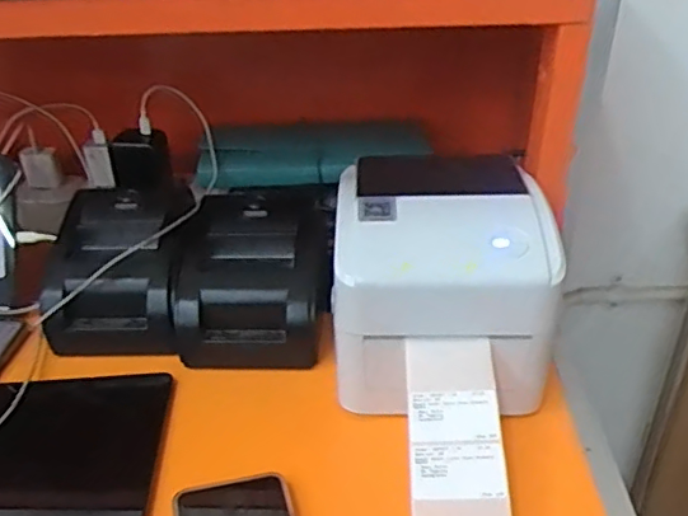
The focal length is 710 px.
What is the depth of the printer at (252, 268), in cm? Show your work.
Endpoints: (252, 190), (252, 369)
True size ≈ 17.0 cm
Size in pixels = 369 − 190 = 179 px
Distance from the camera = focal length × true size / size in pixels = 710 × 17.0 / 179 = 67.4 cm
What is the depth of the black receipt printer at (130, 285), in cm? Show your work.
Endpoints: (115, 188), (115, 355)
True size ≈ 16.3 cm
Size in pixels = 355 − 188 = 167 px
Distance from the camera = focal length × true size / size in pixels = 710 × 16.3 / 167 = 69.3 cm
